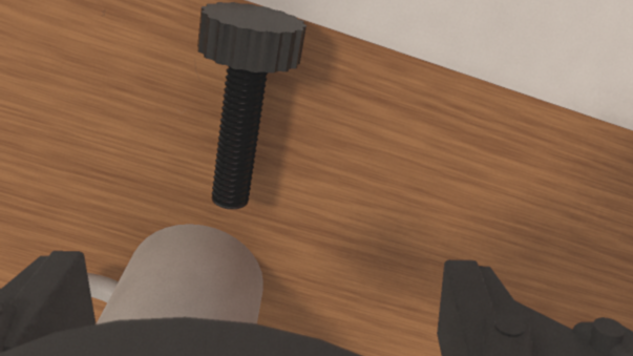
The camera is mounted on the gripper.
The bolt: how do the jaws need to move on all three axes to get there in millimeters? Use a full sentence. In gripper coordinates, the offset from the fingertips to the bolt is 16 mm left, 20 mm up and 109 mm forward.
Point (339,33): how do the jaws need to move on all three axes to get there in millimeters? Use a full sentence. In gripper coordinates, the offset from the fingertips to point (339,33) is 13 mm right, 18 mm up and 147 mm forward.
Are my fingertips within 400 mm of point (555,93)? yep
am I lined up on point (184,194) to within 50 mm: nope
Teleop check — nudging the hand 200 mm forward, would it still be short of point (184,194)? nope
